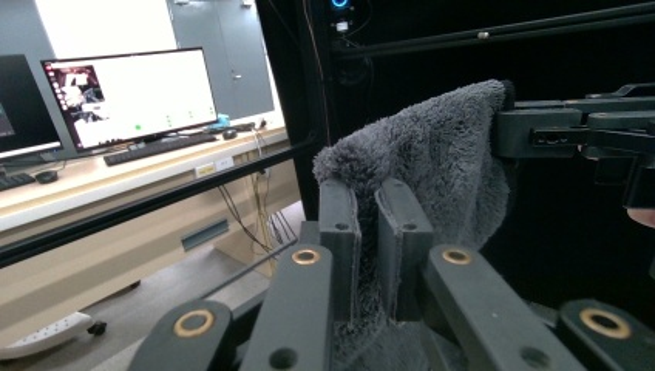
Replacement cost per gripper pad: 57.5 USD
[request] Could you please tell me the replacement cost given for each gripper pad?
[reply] 57.5 USD
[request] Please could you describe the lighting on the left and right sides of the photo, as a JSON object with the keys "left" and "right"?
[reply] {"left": "bright", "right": "dark"}
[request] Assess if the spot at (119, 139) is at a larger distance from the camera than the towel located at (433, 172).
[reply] Yes.
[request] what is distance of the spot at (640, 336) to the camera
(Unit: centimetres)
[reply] 5.1 cm.
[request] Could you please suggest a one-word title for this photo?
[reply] Robotics
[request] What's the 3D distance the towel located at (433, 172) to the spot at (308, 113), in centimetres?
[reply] 126.3 cm.
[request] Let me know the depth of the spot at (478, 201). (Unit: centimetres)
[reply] 17.5 cm.
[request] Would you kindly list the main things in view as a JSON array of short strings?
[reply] ["gripper jaws", "grey fluffy cloth", "second gripper", "monitors", "keyboard", "desk", "cables", "black frame bars"]
